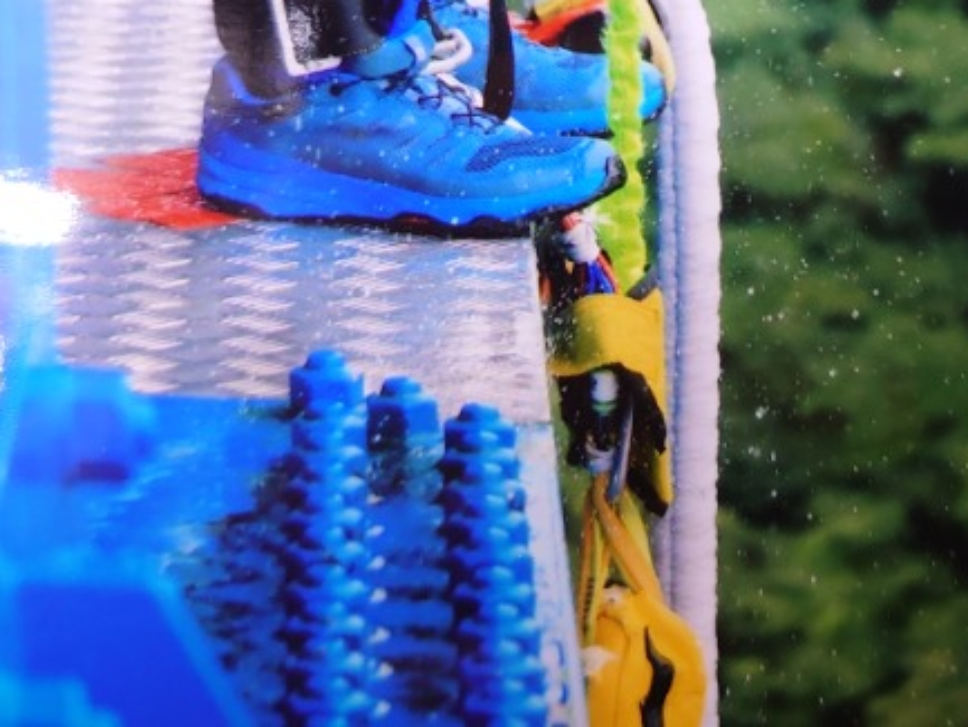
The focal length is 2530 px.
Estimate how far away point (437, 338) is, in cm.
161.2
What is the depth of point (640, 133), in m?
1.653
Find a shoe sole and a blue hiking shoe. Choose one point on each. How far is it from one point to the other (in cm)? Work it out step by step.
Shoe sole: pixel (385, 209), depth ~ 161.3 cm
Blue hiking shoe: pixel (390, 155), depth ~ 160.5 cm
Gap in the image plane ~ 3.5 cm
Depth gap = 161.3 - 160.5 = 0.8 cm
Straight-line distance = sqrt(gap in the image plane**2 + depth gap**2) = sqrt(3.5**2 + 0.8**2) = 3.6 cm
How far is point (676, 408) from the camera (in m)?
1.690
